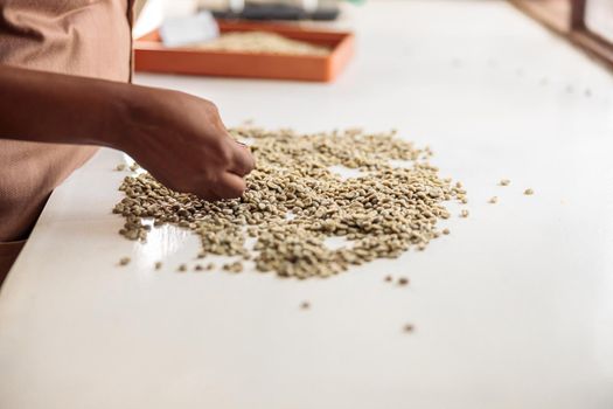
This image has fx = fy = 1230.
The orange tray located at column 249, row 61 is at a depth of 174.9 centimetres.
